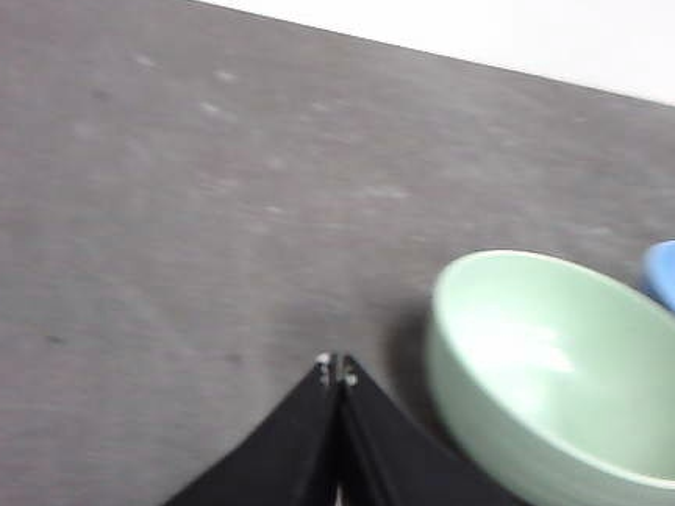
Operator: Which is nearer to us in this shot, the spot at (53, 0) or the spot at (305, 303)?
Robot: the spot at (305, 303)
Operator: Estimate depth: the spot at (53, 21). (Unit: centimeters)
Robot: 56.5 cm
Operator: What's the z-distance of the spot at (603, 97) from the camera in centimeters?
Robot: 87.1 cm
